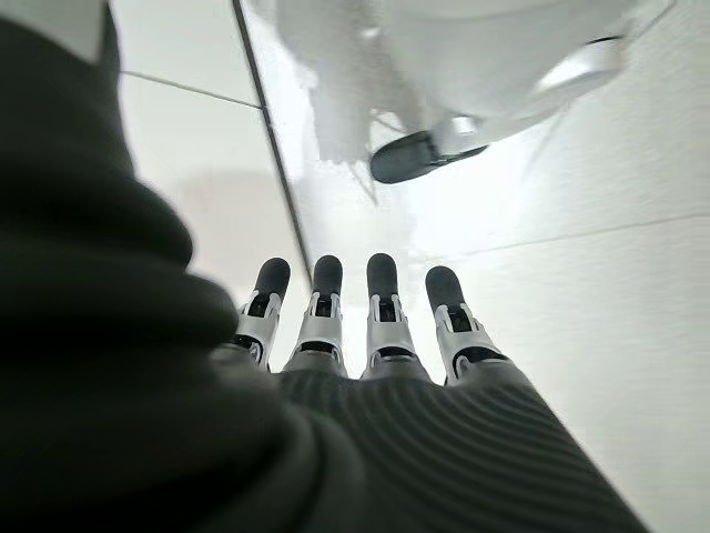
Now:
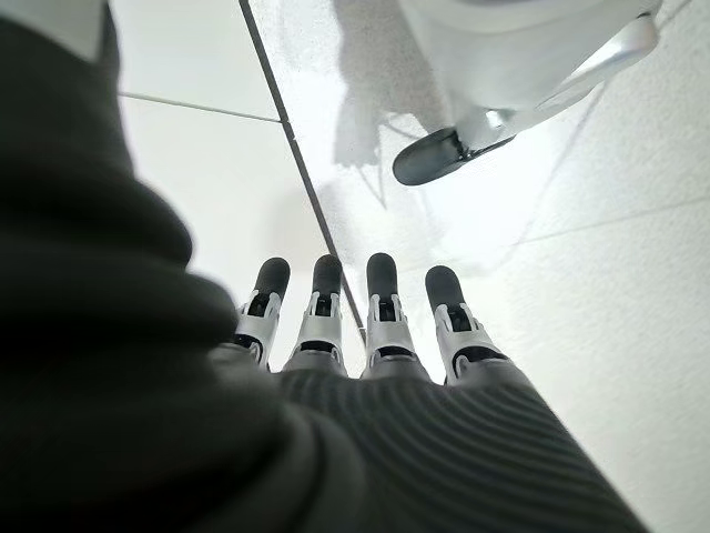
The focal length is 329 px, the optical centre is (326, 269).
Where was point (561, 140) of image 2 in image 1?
[531, 154]
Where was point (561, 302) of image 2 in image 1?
[518, 310]
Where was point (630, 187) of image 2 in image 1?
[591, 205]
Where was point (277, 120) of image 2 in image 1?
[257, 106]
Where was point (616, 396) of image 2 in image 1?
[561, 403]
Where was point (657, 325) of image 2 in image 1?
[604, 339]
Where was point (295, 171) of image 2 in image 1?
[271, 161]
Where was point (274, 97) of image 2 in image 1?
[255, 81]
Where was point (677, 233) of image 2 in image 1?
[630, 253]
